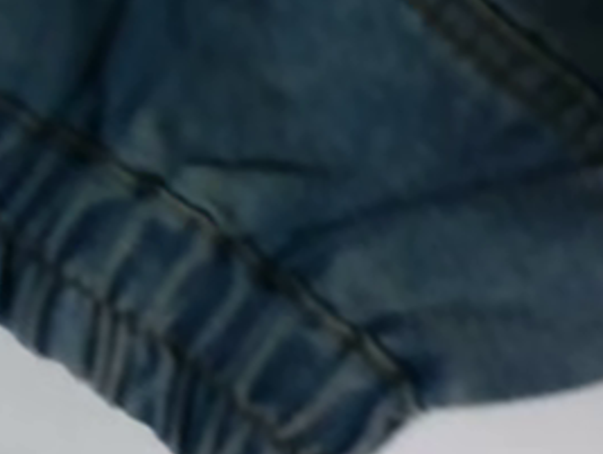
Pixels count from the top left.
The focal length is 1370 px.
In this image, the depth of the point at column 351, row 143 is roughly 25 cm.
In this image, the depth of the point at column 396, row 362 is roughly 26 cm.
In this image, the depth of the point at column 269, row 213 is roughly 26 cm.
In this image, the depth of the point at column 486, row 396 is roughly 25 cm.
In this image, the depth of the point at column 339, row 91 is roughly 26 cm.
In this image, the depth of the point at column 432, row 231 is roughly 25 cm.
